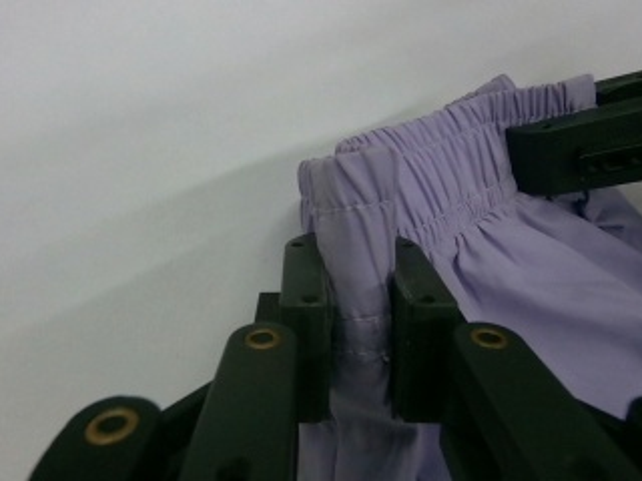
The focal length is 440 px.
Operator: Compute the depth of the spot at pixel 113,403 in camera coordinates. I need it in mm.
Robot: 59 millimeters
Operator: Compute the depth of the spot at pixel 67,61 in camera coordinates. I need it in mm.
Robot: 144 millimeters
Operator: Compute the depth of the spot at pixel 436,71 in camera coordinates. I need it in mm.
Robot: 188 millimeters
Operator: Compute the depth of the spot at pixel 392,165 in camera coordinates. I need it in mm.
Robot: 88 millimeters
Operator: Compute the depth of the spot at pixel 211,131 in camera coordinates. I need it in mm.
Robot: 146 millimeters
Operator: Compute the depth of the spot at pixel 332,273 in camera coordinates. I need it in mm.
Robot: 90 millimeters
